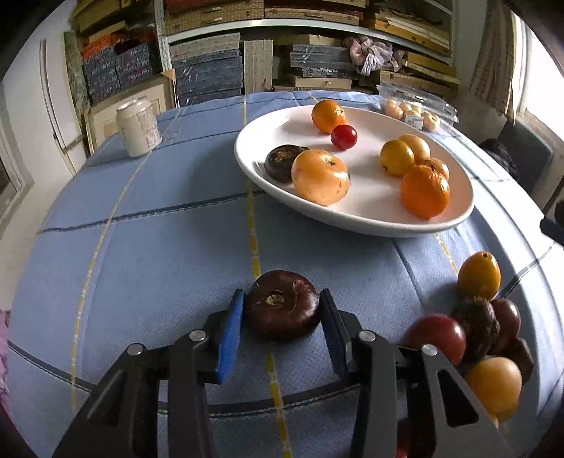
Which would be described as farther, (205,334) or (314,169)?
(314,169)

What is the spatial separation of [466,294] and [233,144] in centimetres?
29.6

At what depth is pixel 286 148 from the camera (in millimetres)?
184

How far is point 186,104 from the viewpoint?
99.5 cm

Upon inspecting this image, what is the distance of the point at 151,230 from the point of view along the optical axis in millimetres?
167

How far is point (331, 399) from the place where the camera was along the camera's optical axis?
9.0 cm

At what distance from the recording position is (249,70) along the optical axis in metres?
0.93

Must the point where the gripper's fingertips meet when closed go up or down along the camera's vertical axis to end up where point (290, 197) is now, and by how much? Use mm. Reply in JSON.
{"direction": "up", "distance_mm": 61}

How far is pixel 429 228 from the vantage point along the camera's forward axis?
0.380 ft

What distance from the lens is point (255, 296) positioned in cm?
11.2

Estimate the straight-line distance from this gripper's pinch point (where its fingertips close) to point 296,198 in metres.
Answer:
0.06

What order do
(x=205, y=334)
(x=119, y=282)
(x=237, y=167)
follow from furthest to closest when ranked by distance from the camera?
(x=237, y=167) → (x=119, y=282) → (x=205, y=334)

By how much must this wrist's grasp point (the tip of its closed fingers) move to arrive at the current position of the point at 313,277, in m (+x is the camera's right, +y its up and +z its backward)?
(0.020, 0.011, -0.008)

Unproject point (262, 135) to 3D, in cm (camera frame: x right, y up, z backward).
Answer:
(-2.3, 11.9, -22.7)

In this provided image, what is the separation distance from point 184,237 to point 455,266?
0.23 m

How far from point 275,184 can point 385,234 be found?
100 millimetres

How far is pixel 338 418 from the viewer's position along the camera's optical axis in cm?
8.2

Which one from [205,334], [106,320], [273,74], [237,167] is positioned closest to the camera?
[205,334]

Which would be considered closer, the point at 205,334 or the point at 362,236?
the point at 205,334

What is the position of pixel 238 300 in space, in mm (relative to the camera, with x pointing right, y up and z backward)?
(-23, -32, -109)

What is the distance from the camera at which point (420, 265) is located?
0.461ft

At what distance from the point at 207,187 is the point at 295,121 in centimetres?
15.4

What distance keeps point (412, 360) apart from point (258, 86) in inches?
53.11

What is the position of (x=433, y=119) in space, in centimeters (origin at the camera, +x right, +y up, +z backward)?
(32.0, 25.6, -32.5)

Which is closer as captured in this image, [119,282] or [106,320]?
[106,320]

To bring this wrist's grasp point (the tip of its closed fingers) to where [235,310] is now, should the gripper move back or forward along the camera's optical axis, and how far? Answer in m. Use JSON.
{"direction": "back", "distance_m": 0.031}

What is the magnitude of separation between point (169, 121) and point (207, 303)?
1.407 feet
